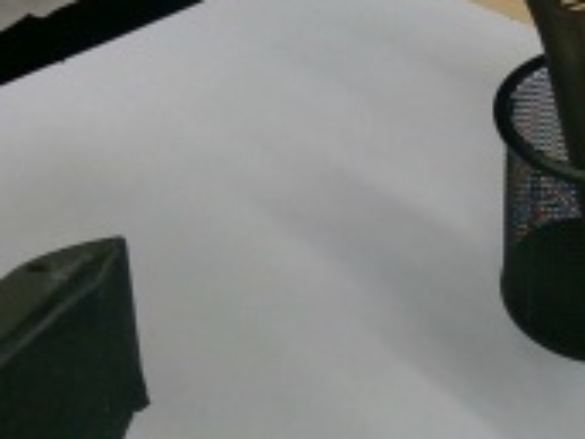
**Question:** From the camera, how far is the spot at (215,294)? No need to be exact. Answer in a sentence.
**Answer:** The camera is 35cm from the spot at (215,294).

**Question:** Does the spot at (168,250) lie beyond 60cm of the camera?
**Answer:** No.

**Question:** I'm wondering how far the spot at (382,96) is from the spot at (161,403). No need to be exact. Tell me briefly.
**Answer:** Best guess: 23cm.

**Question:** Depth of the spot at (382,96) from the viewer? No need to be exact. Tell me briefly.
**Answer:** About 45cm.

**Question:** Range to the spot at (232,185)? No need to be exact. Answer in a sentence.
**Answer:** Its depth is about 41cm.

